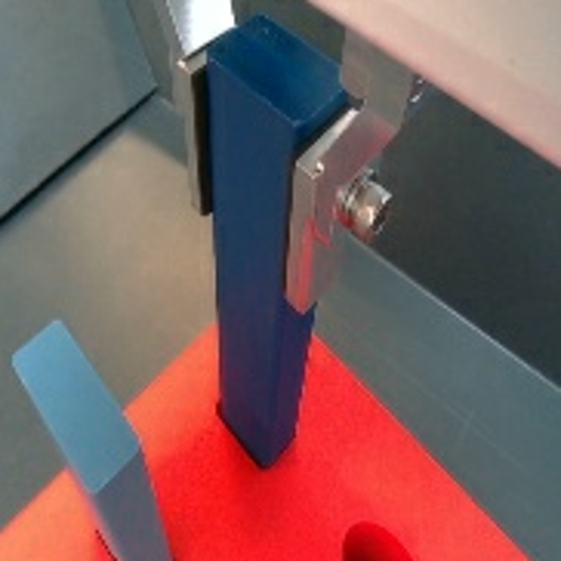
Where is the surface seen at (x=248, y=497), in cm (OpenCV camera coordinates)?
(-1.4, 7.2, 20.9)

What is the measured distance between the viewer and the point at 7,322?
0.299m

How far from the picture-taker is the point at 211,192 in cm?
15.5

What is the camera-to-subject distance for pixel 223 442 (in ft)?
0.724

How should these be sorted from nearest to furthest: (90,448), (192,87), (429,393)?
1. (90,448)
2. (192,87)
3. (429,393)

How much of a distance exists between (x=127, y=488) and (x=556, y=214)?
259mm

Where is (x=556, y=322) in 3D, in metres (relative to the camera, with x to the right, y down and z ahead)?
(0.164, 0.019, 0.299)

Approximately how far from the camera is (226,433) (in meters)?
0.223

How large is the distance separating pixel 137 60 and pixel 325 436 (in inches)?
12.10

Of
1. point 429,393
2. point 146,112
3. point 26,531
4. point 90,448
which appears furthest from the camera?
point 146,112

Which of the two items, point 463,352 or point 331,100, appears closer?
point 331,100

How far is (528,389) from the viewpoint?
0.309m

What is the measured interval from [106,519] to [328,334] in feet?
0.707

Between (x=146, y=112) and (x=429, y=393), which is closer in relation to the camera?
(x=429, y=393)

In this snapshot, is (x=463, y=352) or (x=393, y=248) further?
(x=393, y=248)

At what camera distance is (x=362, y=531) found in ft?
0.702

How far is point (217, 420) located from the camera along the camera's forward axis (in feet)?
0.740

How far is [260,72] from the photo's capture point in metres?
0.123

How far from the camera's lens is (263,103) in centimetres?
11.9

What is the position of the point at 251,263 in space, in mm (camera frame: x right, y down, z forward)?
(-10, -4, 153)

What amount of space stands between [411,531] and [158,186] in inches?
10.22

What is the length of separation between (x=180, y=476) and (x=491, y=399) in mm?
198

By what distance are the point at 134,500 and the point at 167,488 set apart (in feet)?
0.300
